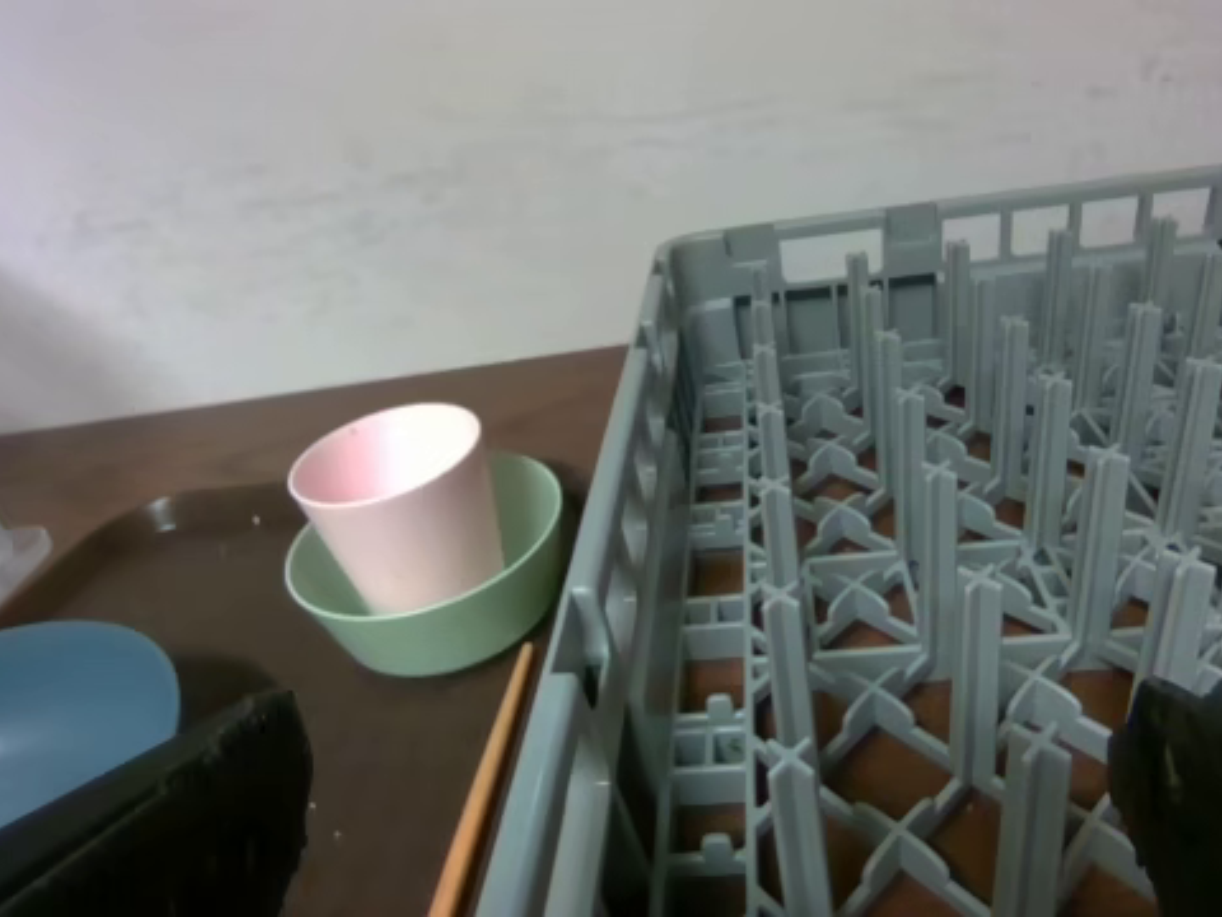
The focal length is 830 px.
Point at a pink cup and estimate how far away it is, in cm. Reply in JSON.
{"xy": [395, 556], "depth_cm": 31.0}
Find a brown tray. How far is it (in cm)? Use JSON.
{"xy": [171, 574], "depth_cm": 44.0}
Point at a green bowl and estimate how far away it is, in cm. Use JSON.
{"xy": [431, 640], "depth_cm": 31.6}
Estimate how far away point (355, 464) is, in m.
0.35
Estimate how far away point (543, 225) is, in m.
0.58
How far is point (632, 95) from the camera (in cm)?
53.8
